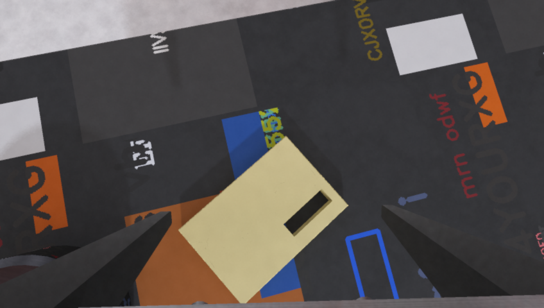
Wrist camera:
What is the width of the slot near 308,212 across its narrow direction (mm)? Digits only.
10
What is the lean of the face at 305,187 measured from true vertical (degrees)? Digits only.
90
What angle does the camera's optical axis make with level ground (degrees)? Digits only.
82
